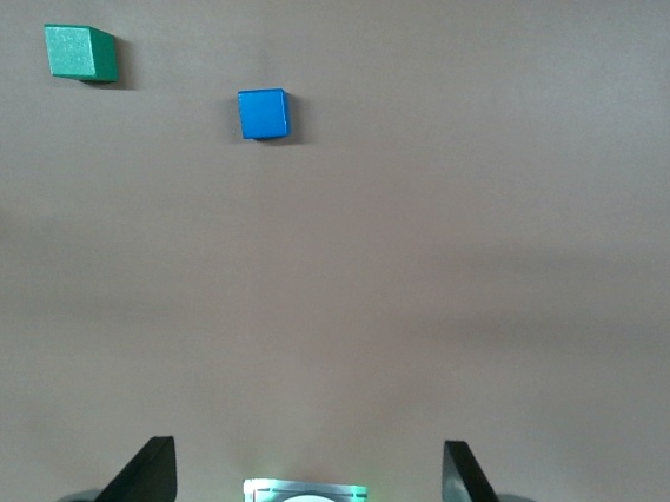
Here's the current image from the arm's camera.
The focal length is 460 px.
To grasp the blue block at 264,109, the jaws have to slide left.
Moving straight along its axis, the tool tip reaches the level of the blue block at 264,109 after 36 centimetres.
